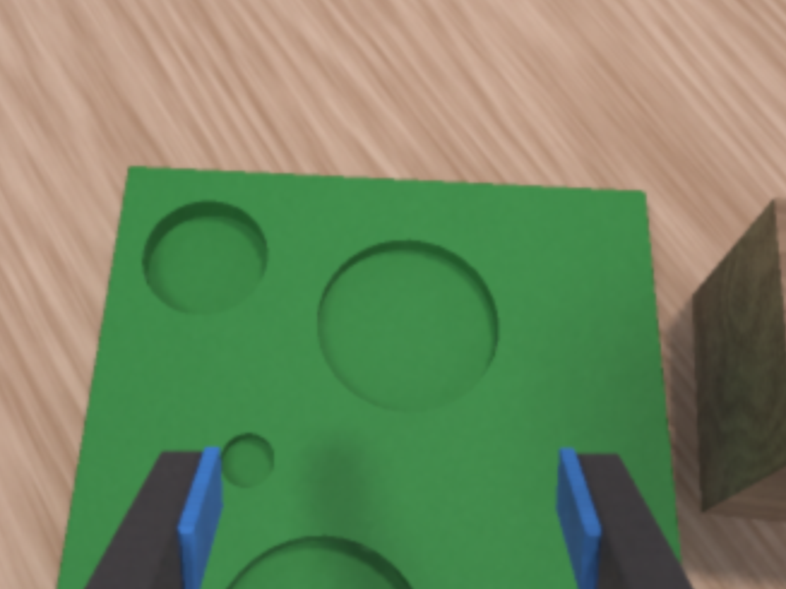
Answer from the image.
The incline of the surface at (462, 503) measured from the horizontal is 0 degrees.
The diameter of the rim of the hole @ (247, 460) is 1 centimeter.
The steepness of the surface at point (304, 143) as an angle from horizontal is 0 degrees.
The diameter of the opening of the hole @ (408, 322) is 4 centimeters.
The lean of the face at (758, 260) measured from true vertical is 0 degrees.
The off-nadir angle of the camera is 22 degrees.
